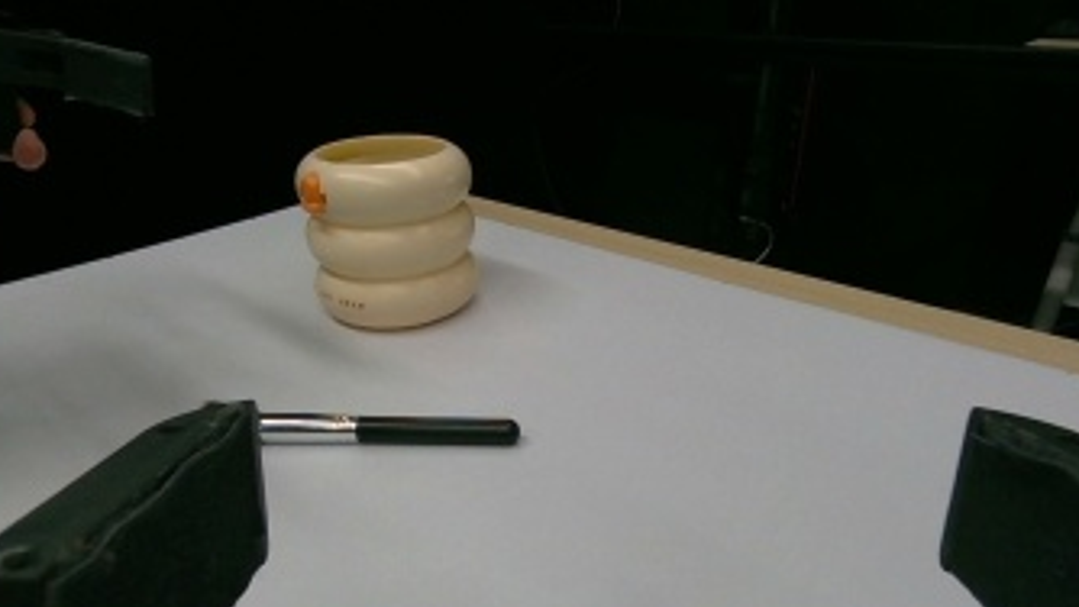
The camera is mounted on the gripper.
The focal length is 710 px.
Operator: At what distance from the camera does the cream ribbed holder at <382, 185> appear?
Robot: 0.380 metres, roughly.
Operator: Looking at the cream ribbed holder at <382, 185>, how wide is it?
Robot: Somewhere near 0.096 metres.
